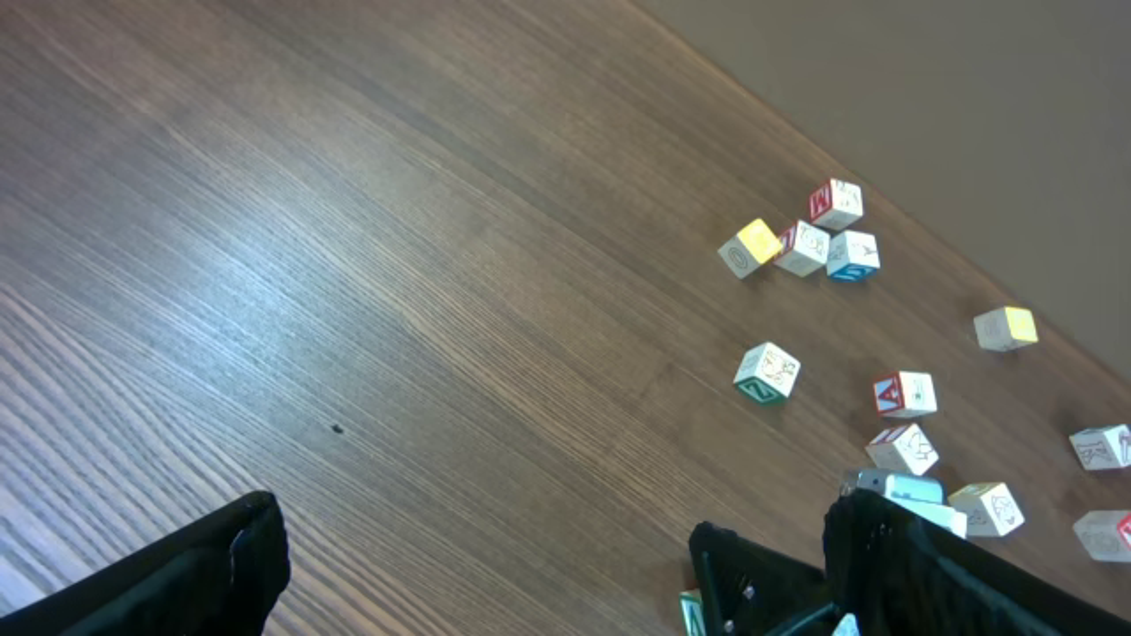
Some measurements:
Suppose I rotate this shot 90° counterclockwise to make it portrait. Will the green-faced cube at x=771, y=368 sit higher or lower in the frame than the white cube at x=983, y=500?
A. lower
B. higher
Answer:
A
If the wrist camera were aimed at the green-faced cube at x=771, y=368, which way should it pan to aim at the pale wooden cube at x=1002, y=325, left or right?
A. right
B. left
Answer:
A
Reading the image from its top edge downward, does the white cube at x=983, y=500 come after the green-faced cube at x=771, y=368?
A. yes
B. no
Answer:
A
